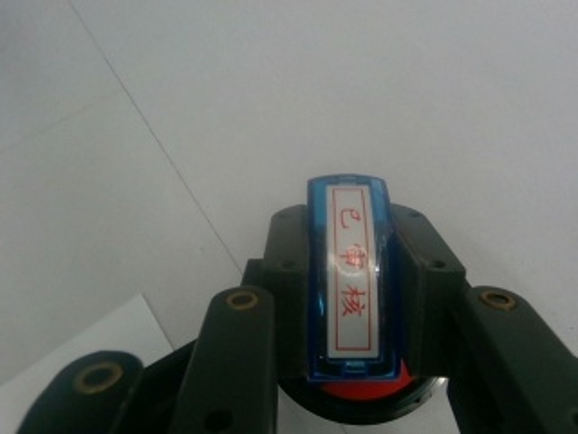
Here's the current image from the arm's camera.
ok so the surface at (42, 205) and the stamp at (349, 279), which one is further away from the camera in this shot
A) the surface at (42, 205)
B) the stamp at (349, 279)
A) the surface at (42, 205)

ok so the surface at (203, 290) and the surface at (410, 378), which one is further away from the camera in this shot
A) the surface at (410, 378)
B) the surface at (203, 290)
B) the surface at (203, 290)

ok so the surface at (326, 18) and the surface at (46, 405), which one is further away from the camera in this shot
A) the surface at (46, 405)
B) the surface at (326, 18)
B) the surface at (326, 18)

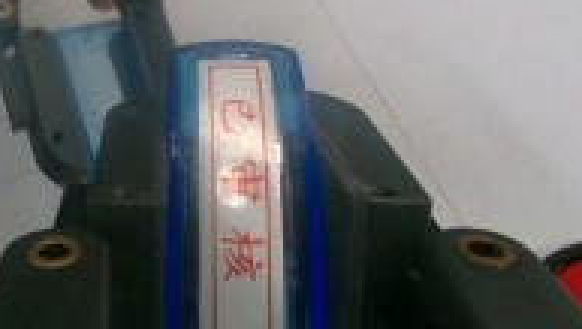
ok so the surface at (116, 31) and the surface at (369, 318), which one is further away from the camera in this shot
A) the surface at (369, 318)
B) the surface at (116, 31)
B) the surface at (116, 31)

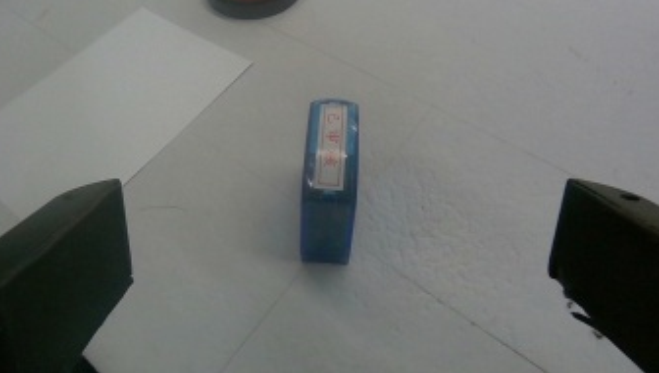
ok so the surface at (142, 273) and the blue stamp at (330, 177), which one is further away from the camera in this shot
A) the blue stamp at (330, 177)
B) the surface at (142, 273)
B) the surface at (142, 273)

